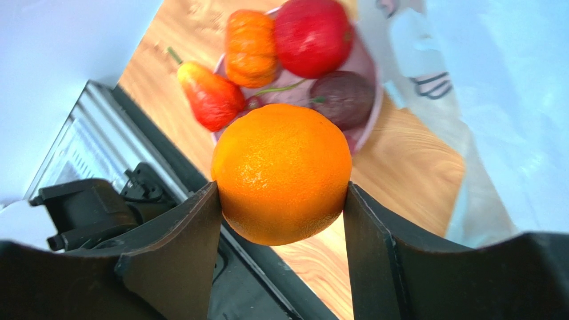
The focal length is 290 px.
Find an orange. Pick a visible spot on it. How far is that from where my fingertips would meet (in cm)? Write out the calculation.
Where the fingertips would meet: pixel (279, 192), depth ≈ 14.9 cm
Orange: pixel (281, 162), depth ≈ 12.2 cm
Forward = object depth - fingertip depth = 12.2 - 14.9 = -2.7 cm
Right of the fingertips ≈ 0.1 cm
Down from the fingertips ≈ -1.6 cm
Total distance = √(forward² + right² + down²) = √((-2.7)² + 0.1² + (-1.6)²) = 3.1 cm
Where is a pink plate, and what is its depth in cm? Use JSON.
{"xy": [360, 63], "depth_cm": 28.9}
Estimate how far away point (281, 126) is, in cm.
13.2
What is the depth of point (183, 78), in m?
0.30
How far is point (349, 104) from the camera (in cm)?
24.4
